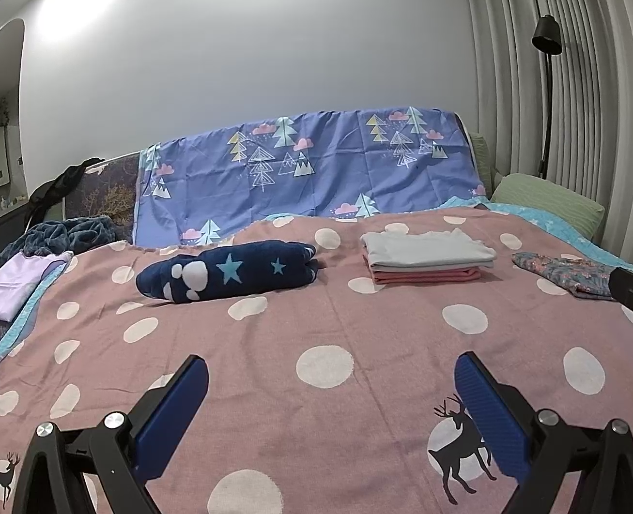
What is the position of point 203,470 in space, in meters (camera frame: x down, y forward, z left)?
(0.193, 0.210, 0.108)

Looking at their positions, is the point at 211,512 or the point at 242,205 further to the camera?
the point at 242,205

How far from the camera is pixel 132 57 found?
1.058 metres

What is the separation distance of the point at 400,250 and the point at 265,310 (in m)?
0.264

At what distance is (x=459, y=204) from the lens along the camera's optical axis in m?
1.075

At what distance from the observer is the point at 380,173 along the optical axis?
1206 millimetres

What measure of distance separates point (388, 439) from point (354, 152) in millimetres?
1143

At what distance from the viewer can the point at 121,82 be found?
1092 millimetres

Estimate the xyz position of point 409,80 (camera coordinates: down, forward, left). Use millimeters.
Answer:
(-936, 1328, -470)

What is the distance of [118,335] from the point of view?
1.400 ft

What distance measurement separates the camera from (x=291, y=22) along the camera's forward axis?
3.765 ft

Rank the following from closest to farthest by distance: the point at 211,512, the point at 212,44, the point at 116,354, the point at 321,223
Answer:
the point at 211,512, the point at 116,354, the point at 321,223, the point at 212,44

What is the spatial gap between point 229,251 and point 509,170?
1.580 m

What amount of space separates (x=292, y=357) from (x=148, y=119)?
1.399 m

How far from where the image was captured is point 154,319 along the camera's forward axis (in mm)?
465

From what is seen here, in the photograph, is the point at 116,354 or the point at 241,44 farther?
the point at 241,44

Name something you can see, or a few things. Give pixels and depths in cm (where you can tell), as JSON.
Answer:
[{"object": "blue tree-print sheet", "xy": [299, 164], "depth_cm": 116.4}, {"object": "lilac garment", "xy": [15, 286]}, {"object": "pink spotted blanket", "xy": [337, 329], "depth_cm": 39.4}, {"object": "dark teal blanket", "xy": [65, 235]}, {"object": "black floor lamp", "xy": [548, 98], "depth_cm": 95.1}, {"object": "green pillow", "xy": [550, 198], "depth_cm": 93.1}]

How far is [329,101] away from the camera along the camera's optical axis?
1.311 m
